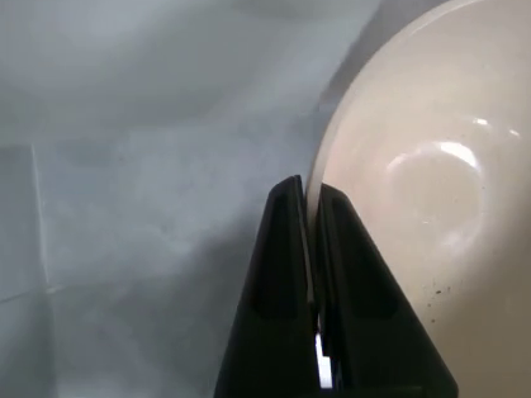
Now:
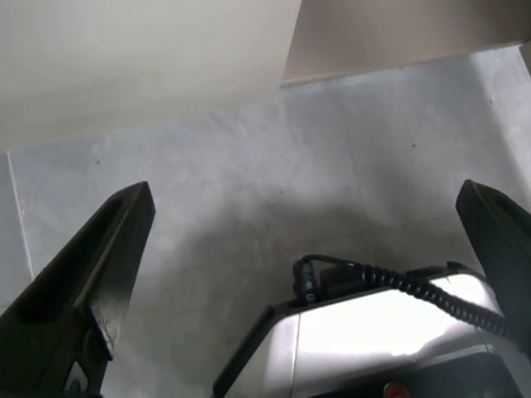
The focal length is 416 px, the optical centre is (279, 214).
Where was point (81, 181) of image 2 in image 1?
[103, 179]
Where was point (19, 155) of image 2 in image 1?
[43, 147]
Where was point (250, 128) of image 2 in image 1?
[274, 140]
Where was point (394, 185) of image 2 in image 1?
hidden
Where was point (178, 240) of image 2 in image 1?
[193, 245]
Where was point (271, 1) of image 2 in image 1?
[327, 29]
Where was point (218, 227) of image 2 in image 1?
[234, 236]
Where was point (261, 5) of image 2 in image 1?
[316, 31]
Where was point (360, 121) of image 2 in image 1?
hidden
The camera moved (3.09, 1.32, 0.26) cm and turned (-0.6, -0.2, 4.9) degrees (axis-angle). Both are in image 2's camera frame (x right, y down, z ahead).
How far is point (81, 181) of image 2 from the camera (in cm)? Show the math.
Match in image 1: (103, 179)
Lens distortion: small
Corrected for the turn = (103, 179) rotated by (0.6, 0.2, -4.9) degrees = (102, 190)
Shift in x = 102 - 81 = 21 px
Pixels from centre = 102 - 279 = -177 px
Depth = (focal length * move right - pixels from centre * move ahead) / shift = (416 * 3.09 - (-177) * 0.26) / 21 = (1285.44 - (-46.02)) / 21 = 1331.46 / 21 = 63.4 cm
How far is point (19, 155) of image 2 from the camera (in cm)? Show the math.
Match in image 1: (43, 147)
Lens distortion: small
Corrected for the turn = (43, 147) rotated by (0.6, 0.2, -4.9) degrees = (40, 163)
Shift in x = 40 - 19 = 21 px
Pixels from centre = 40 - 279 = -239 px
Depth = (focal length * move right - pixels from centre * move ahead) / shift = (416 * 3.09 - (-239) * 0.26) / 21 = (1285.44 - (-62.14)) / 21 = 1347.58 / 21 = 64.2 cm
